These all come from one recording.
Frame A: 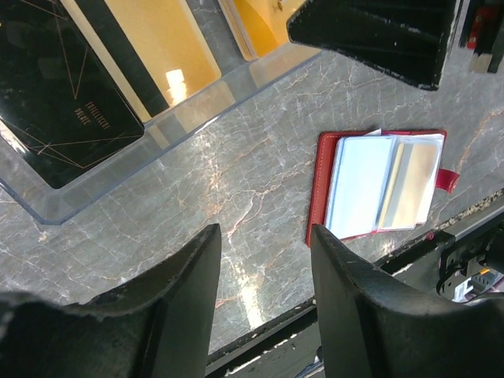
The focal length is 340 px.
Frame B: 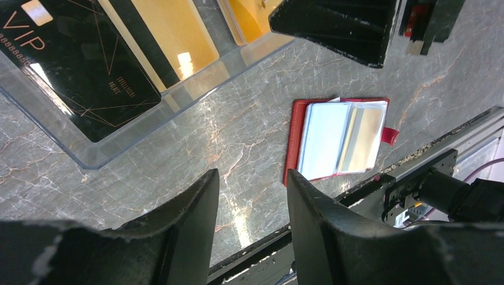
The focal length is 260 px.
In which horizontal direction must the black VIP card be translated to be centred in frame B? Right.
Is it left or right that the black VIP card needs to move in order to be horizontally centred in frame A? Right.
